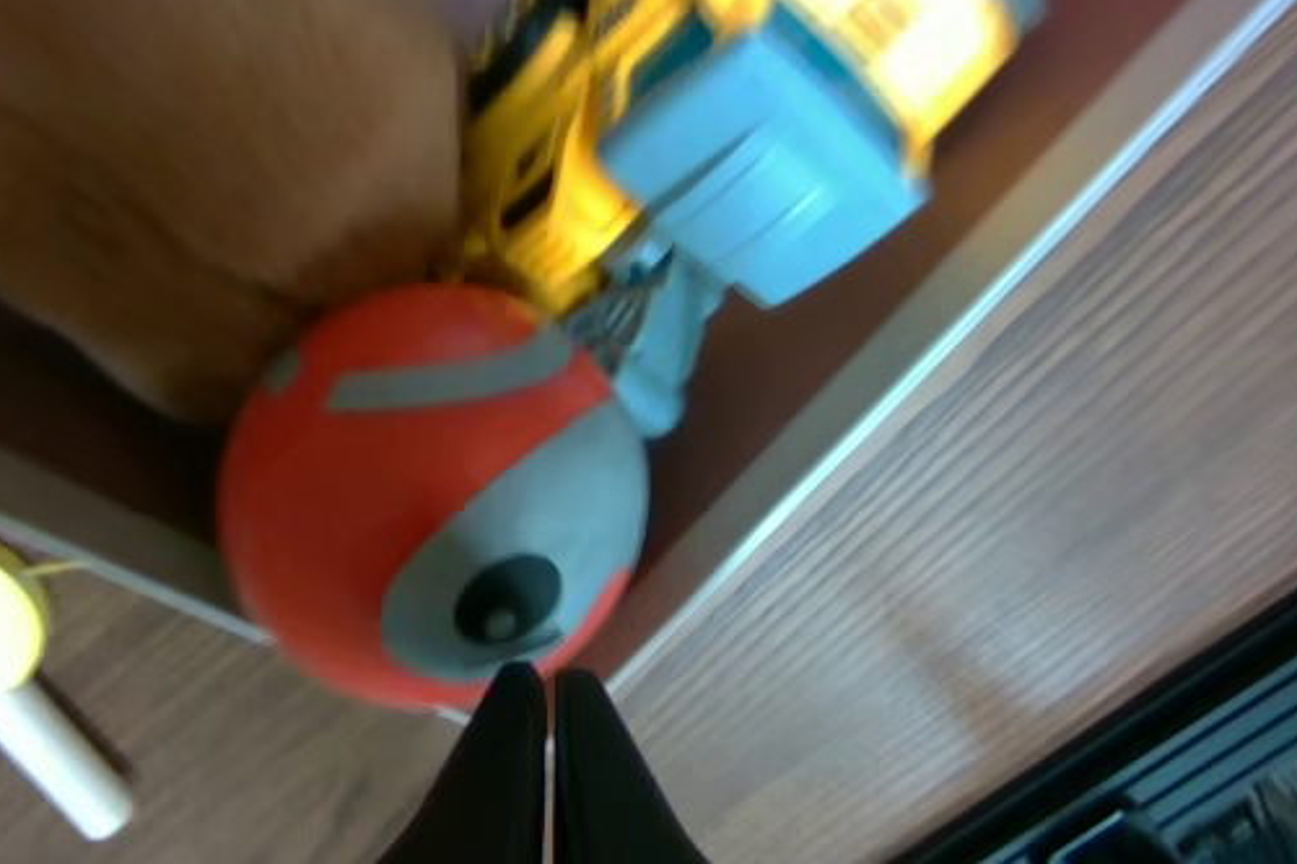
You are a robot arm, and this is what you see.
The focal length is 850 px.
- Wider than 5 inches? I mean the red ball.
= no
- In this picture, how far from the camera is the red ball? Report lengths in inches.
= 4.1
